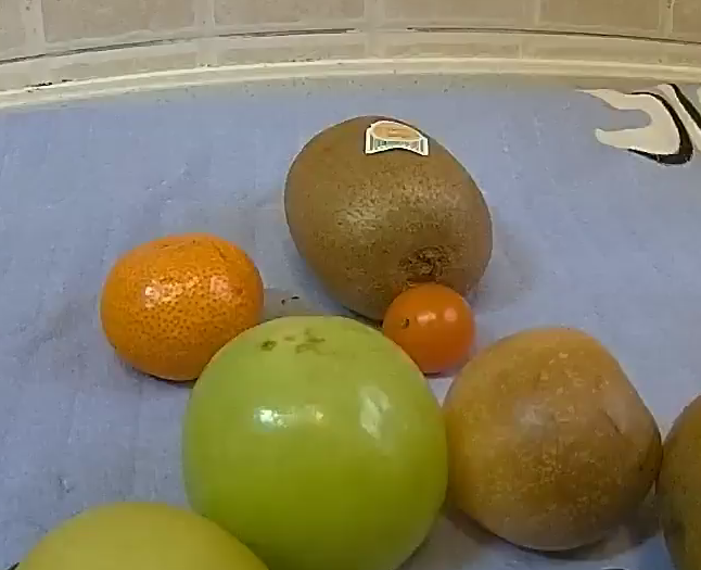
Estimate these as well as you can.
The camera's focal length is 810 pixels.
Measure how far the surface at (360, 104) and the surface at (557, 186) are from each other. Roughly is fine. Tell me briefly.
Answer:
About 9 cm apart.
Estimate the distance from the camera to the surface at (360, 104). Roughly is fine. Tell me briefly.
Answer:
Maybe 33 cm.
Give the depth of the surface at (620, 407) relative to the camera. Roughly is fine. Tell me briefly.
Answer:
The camera is 15 cm from the surface at (620, 407).
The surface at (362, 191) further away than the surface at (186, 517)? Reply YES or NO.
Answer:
YES
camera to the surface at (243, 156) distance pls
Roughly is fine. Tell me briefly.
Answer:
It's about 30 cm away.
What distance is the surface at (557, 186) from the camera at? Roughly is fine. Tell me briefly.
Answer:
Looks like 29 cm.
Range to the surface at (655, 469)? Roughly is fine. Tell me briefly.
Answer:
15 cm.
